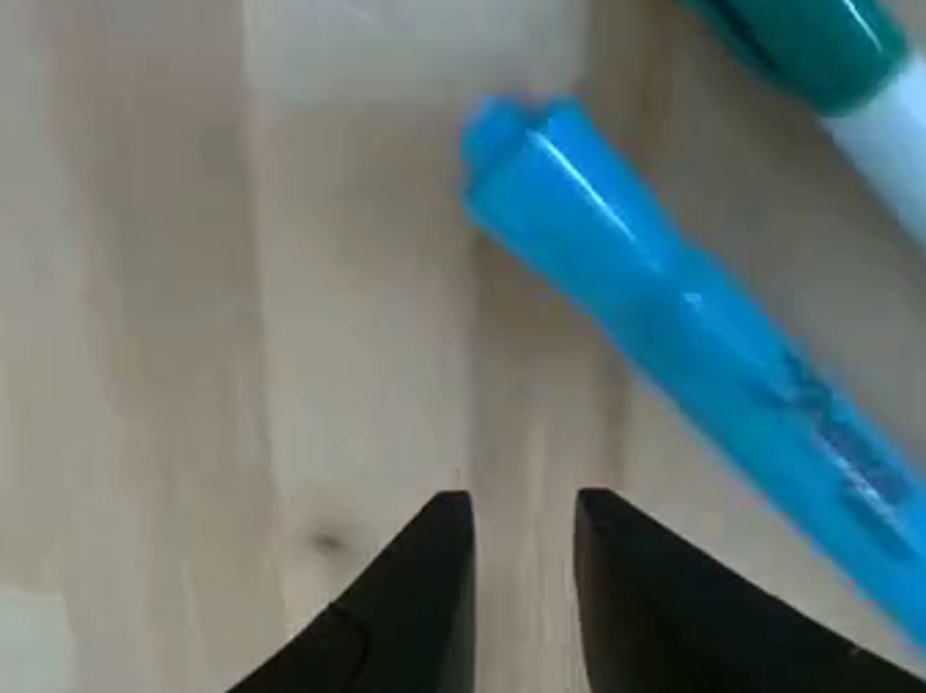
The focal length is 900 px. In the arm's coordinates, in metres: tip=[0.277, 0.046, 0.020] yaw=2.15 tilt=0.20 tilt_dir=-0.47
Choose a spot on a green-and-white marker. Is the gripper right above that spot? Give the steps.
Green-and-white marker: at (872, 91)
Where the gripper would land: (559, 434)
Gap right in the picture ≈ 0.033 m
Gap up in the picture ≈ 0.052 m
Picture right, in the arm's axes = (cos(yaw), sin(yaw)) = (cos(2.15), sin(2.15)) = (-0.547, 0.837)
Picture up, in the arm's axes = (-sin(yaw), cos(yaw)) = (-0.837, -0.547)
Move = gap right * picture right + gap up * picture up = 0.033 * (-0.547, 0.837) + 0.052 * (-0.837, -0.547) = (-0.062, -0.001) m
Goal = tip + move = (0.277, 0.046) + (-0.062, -0.001) = (0.215, 0.045) m
Distance to move = sqrt((-0.062)^2 + (-0.001)^2) = 0.062 m
Lined up (within 0.02 m)? 0.062 >= 0.02, so no
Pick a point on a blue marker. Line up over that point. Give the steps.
Blue marker: at (762, 420)
Where the gripper would land: (559, 434)
Gap right in the picture ≈ 0.025 m
Gap up in the picture ≈ 0.013 m
Picture right, in the arm's axes = (cos(yaw), sin(yaw)) = (cos(2.15), sin(2.15)) = (-0.547, 0.837)
Picture up, in the arm's axes = (-sin(yaw), cos(yaw)) = (-0.837, -0.547)
Move = gap right * picture right + gap up * picture up = 0.025 * (-0.547, 0.837) + 0.013 * (-0.837, -0.547) = (-0.025, 0.014) m
Goal = tip + move = (0.277, 0.046) + (-0.025, 0.014) = (0.252, 0.060) m
Distance to move = sqrt((-0.025)^2 + 0.014^2) = 0.029 m
Lined up before moving (within 0.02 m)? 0.029 >= 0.02, so no
